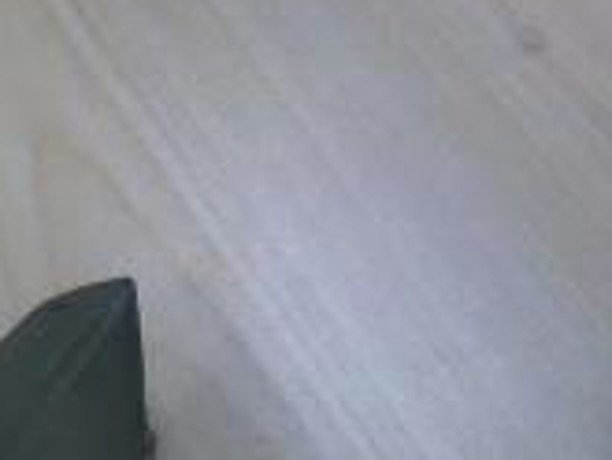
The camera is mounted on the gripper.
| 3D distance between the spot at pixel (587, 24) and the spot at pixel (276, 83) | 2.2 inches |
| the spot at pixel (83, 443) depth value | 2.9 inches |
| measured depth of the spot at pixel (420, 165) | 5.0 inches |
| dist the spot at pixel (420, 165) to the spot at pixel (472, 228) | 0.6 inches |
